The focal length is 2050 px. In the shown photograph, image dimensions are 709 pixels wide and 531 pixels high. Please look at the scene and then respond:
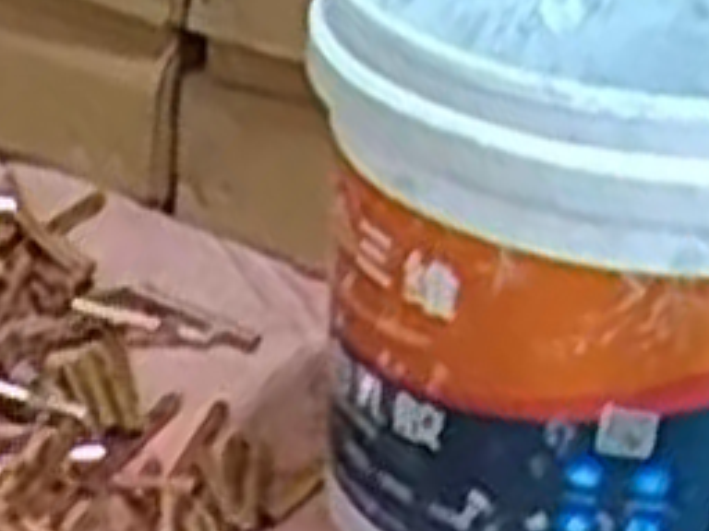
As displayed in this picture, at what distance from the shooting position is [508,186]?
591 millimetres

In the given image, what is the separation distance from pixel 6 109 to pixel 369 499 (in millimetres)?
335

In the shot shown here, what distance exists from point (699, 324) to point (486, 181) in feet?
0.242

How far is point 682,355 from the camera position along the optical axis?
23.81 inches

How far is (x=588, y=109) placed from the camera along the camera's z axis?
0.568 meters

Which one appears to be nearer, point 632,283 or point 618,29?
point 632,283

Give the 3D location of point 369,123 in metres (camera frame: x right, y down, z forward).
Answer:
(0.004, -0.042, 0.614)

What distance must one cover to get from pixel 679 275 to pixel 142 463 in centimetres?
22.1

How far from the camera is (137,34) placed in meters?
0.891

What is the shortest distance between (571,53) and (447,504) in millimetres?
191

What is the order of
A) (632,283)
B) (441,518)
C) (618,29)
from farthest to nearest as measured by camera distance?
(618,29)
(441,518)
(632,283)

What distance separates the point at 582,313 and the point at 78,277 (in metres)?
0.282

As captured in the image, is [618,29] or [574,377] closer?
[574,377]

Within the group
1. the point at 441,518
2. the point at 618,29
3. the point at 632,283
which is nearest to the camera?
the point at 632,283

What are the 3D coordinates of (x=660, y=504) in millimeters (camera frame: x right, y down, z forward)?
(93, 73, 636)

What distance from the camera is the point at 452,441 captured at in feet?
2.107

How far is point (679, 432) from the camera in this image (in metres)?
0.624

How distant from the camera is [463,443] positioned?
640mm

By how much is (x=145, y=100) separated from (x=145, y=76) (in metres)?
0.011

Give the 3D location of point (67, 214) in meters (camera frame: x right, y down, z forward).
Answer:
(-0.123, -0.022, 0.875)

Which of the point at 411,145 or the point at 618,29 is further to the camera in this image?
the point at 618,29

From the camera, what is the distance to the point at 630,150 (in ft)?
1.876

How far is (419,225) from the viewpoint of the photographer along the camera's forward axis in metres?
0.615
